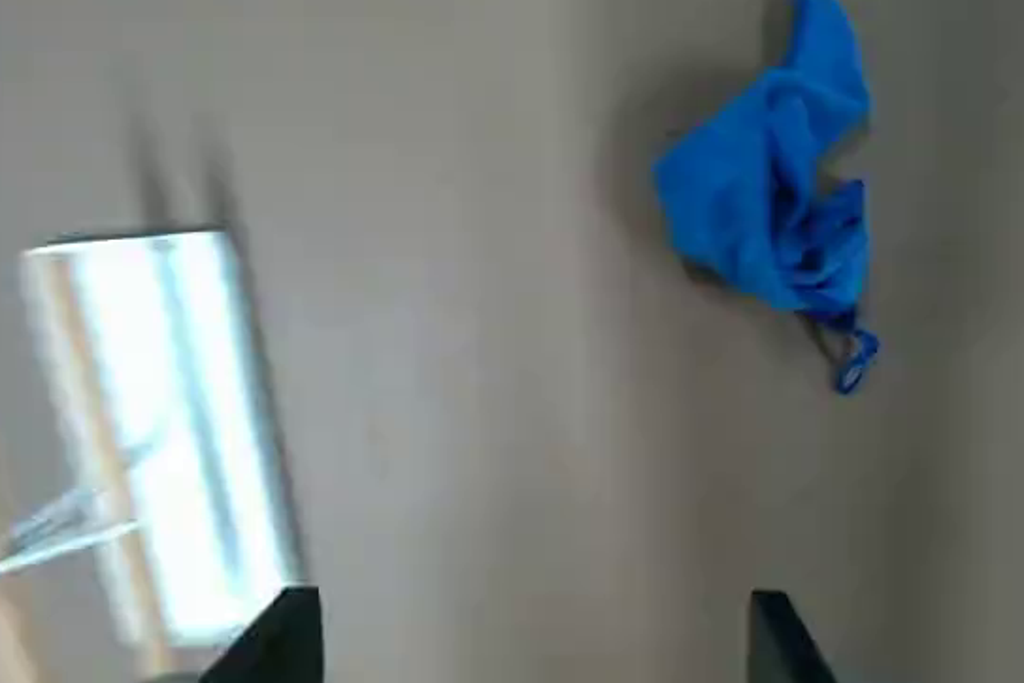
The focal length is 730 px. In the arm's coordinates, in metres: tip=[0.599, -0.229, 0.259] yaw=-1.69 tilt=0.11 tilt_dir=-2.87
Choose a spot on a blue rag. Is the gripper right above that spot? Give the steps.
Blue rag: at (736, 182)
Where the gripper would land: (552, 351)
Gap right in the image ≈ 0.088 m
Gap up in the image ≈ 0.090 m
Image right, in the arm's axes = (cos(yaw), sin(yaw)) = (cos(-1.69), sin(-1.69)) = (-0.119, -0.993)
Image up, in the arm's axes = (-sin(yaw), cos(yaw)) = (0.993, -0.119)
Move = gap right · image right + gap up · image up = 0.088 · (-0.119, -0.993) + 0.090 · (0.993, -0.119) = (0.079, -0.098) m
New position = tip + move = (0.599, -0.229) + (0.079, -0.098) = (0.678, -0.327) m
Distance to move = √(0.079² + (-0.098)²) = 0.126 m
Lined up (within 0.02 m)? 0.126 ≥ 0.02, so no
